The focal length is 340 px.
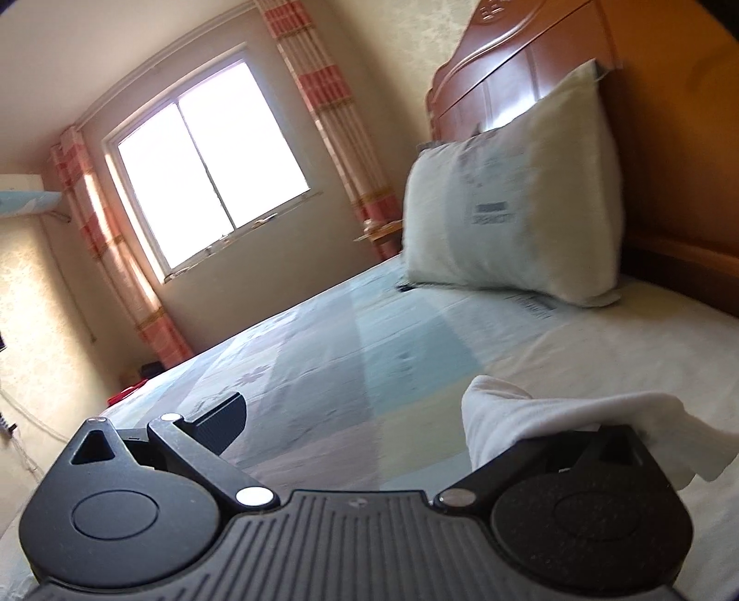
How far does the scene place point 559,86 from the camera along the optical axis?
0.365m

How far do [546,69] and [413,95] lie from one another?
1.287 m

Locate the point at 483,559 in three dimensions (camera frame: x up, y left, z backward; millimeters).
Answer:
(-38, -20, -42)

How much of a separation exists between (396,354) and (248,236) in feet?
6.558

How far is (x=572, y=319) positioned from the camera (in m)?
0.434

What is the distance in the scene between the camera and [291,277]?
2.381 meters

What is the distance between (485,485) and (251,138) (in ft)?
8.674

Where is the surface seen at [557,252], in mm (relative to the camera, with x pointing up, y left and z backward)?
(95, -287, -427)

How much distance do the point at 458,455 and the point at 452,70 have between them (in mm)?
1182

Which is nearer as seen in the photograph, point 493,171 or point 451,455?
point 451,455

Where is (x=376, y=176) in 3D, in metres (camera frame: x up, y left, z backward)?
(0.921, -0.124, -2.101)

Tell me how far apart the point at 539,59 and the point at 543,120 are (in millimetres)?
266

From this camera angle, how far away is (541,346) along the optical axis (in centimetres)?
42.3

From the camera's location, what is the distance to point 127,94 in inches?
73.53

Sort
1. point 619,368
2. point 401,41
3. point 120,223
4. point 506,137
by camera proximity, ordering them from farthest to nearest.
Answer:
1. point 120,223
2. point 401,41
3. point 506,137
4. point 619,368

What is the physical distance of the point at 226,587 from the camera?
0.036 m

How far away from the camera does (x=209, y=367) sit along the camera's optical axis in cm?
117.6

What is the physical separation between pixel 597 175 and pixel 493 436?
0.443 m

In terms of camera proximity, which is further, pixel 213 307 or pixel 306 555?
pixel 213 307

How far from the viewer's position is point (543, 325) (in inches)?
18.16

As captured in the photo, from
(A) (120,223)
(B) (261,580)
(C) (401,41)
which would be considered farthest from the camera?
(A) (120,223)

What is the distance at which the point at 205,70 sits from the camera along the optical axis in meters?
1.934
